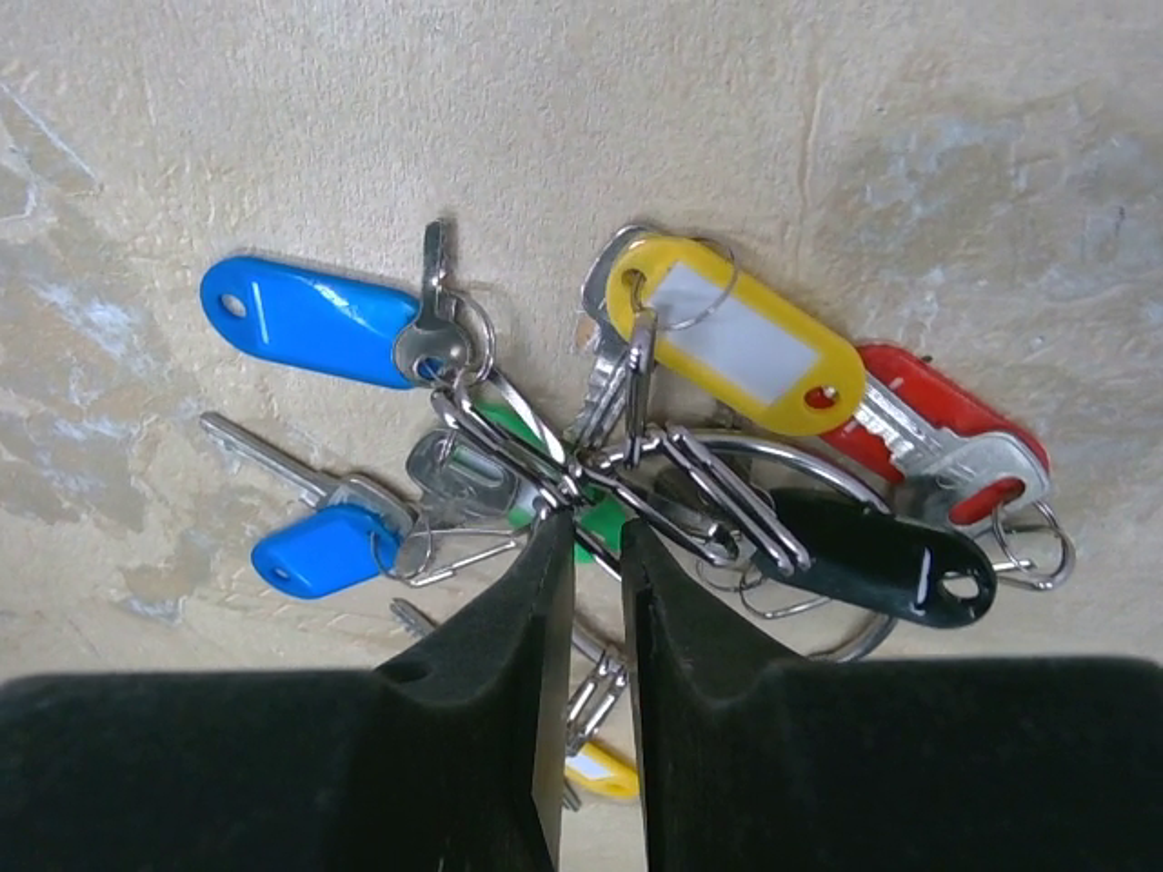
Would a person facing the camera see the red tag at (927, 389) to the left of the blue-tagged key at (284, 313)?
yes
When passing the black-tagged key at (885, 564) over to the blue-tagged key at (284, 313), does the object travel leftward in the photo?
yes
